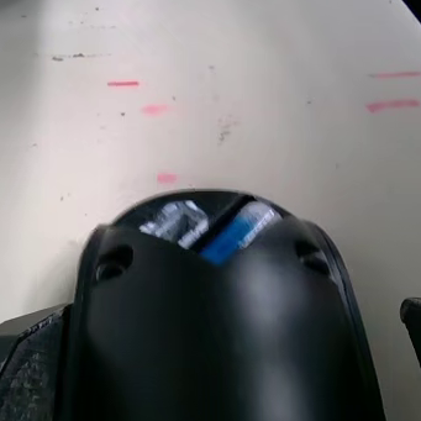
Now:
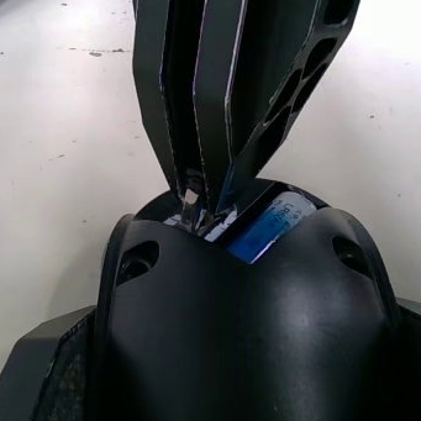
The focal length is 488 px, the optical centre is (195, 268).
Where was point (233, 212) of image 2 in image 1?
moved
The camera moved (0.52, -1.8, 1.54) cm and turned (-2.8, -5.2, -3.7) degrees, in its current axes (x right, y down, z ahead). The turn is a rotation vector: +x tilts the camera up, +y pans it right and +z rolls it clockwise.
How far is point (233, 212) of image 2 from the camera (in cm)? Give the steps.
In image 1: it moved, so can't triangulate
Depth ≈ 10.5 cm
